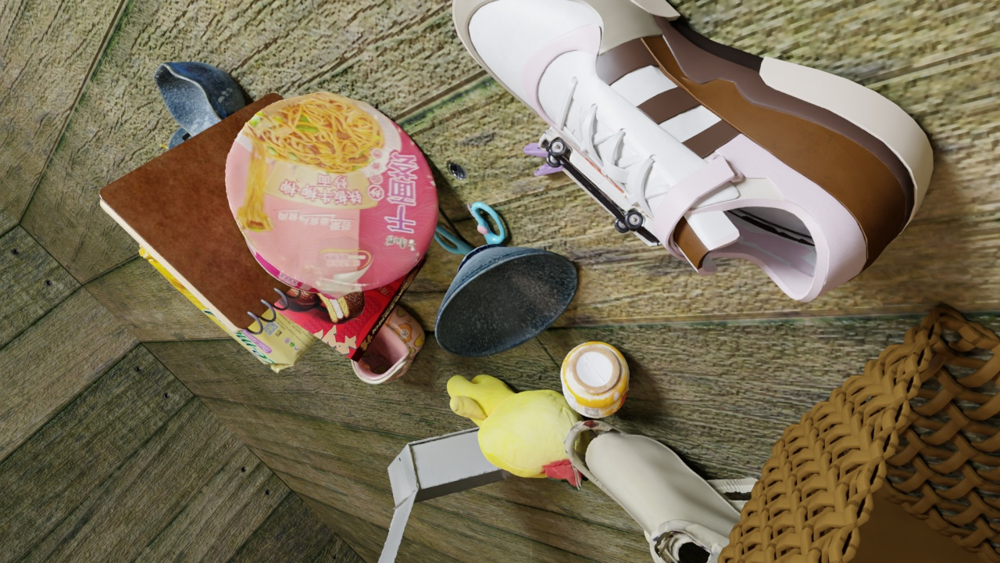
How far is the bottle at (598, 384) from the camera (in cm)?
69.0
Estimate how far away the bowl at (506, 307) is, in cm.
64.0
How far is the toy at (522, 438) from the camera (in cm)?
80.9
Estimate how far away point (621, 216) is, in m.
0.48
